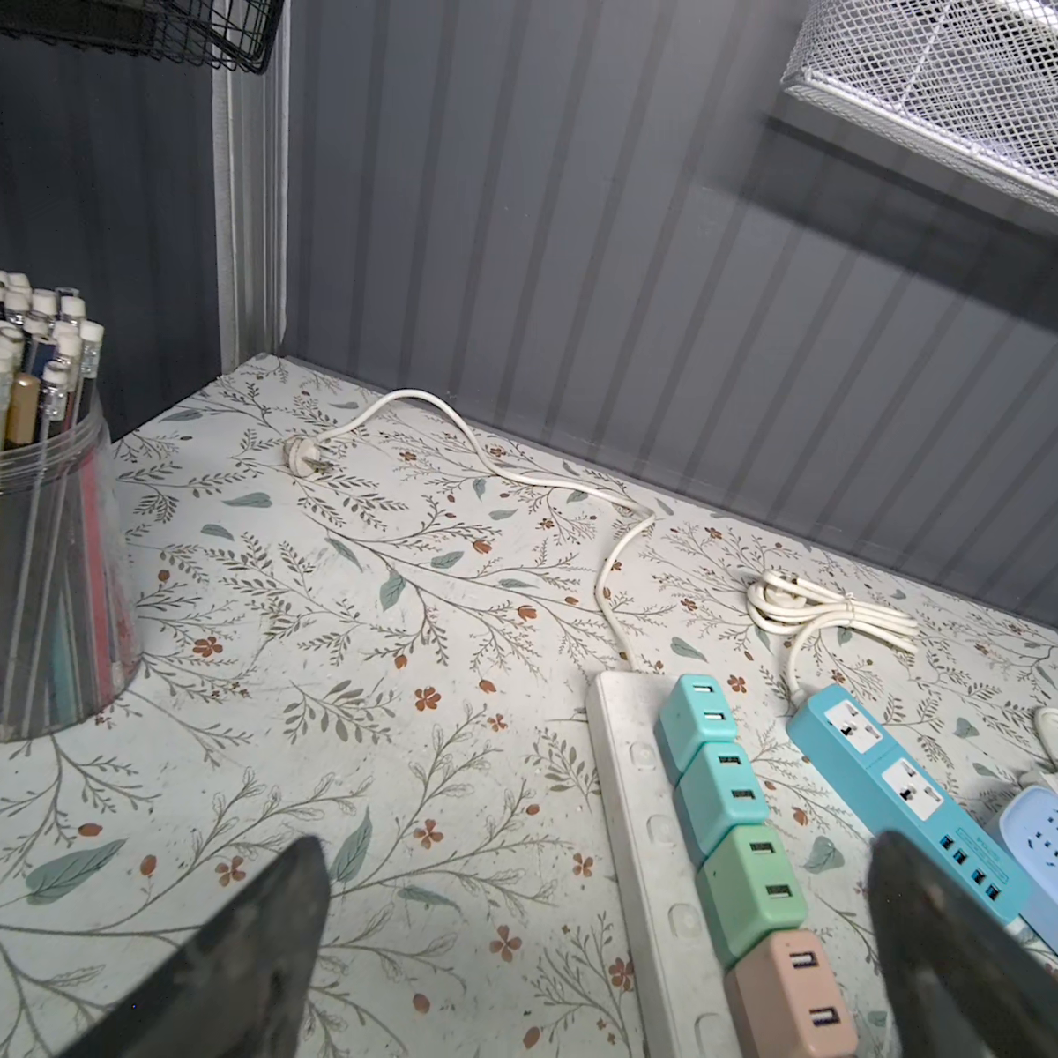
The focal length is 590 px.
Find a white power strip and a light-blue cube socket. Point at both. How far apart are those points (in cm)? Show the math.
White power strip: at (681, 979), depth ~ 26.6 cm
Light-blue cube socket: at (716, 799), depth ~ 29.2 cm
Offset across the image ~ 6.8 cm
Depth offset = 29.2 - 26.6 = 2.6 cm
Total distance = sqrt(offset across the image**2 + depth offset**2) = sqrt(6.8**2 + 2.6**2) = 7.3 cm
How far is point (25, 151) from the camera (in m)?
0.362
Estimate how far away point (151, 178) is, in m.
0.464
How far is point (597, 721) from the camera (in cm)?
36.7
